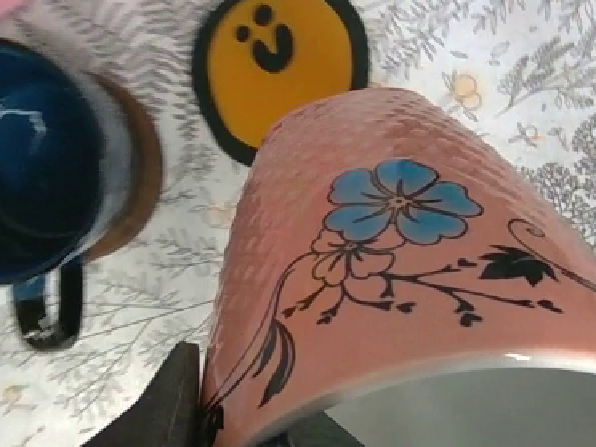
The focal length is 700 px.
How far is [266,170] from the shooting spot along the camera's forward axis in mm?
155

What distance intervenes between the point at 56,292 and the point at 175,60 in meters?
0.129

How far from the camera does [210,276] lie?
0.335m

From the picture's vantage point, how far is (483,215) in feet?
0.366

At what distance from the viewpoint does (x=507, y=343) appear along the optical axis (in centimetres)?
8.6

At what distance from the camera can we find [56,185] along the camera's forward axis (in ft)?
1.040

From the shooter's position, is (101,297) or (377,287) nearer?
(377,287)

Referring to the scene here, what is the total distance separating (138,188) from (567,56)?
0.664 ft

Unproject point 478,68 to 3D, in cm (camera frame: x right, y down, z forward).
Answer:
(8.0, -6.9, 32.7)

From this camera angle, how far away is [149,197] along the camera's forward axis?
328 millimetres

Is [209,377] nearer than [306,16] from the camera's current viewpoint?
Yes

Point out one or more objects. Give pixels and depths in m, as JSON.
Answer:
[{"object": "orange smiley coaster", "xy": [279, 52], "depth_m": 0.326}]

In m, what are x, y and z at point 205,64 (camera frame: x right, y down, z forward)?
(-0.044, -0.073, 0.326)

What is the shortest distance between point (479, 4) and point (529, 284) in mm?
257

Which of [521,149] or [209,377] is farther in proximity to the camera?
[521,149]

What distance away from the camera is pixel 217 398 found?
0.339ft

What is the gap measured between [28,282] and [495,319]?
0.201 meters

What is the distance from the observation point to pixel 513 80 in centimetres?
32.8
